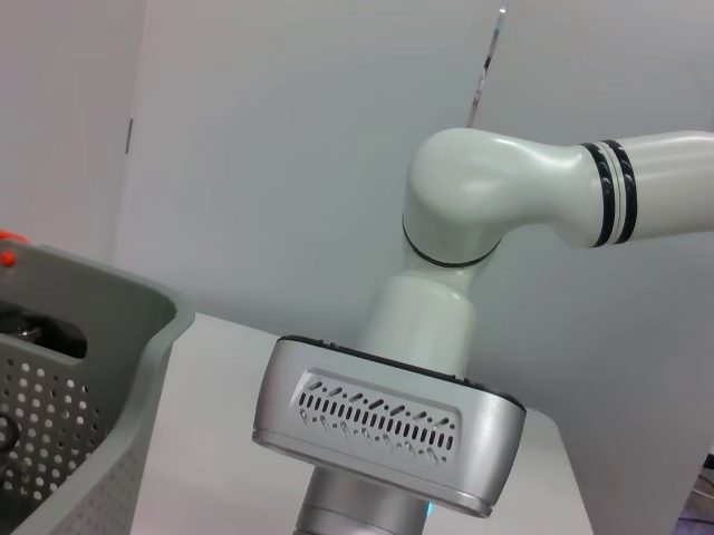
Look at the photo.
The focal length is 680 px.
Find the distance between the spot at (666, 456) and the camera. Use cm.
85.3 cm.

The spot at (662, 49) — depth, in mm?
About 733 mm from the camera.

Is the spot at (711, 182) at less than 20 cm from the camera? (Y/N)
N

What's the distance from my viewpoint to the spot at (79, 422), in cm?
Around 40.4 cm.

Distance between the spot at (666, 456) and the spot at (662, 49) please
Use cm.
approx 48.7 cm

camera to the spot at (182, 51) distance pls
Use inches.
31.0 in or so.

